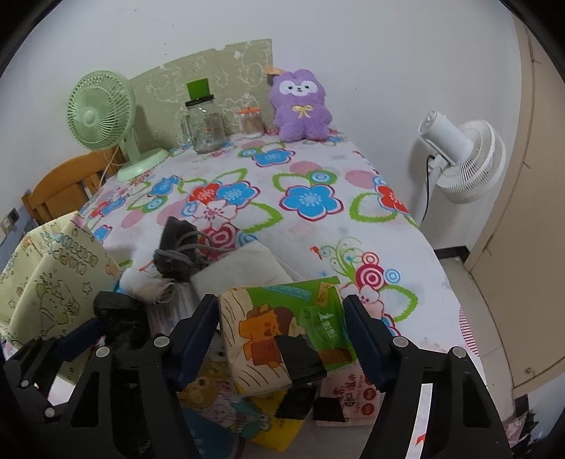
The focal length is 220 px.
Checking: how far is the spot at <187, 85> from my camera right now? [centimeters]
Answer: 37.2
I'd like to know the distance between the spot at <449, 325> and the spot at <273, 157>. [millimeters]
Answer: 386
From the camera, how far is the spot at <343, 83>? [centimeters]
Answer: 47.4
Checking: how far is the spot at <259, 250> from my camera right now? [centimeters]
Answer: 18.4
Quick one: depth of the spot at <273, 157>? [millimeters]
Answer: 397
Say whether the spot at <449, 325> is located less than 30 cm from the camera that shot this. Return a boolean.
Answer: True
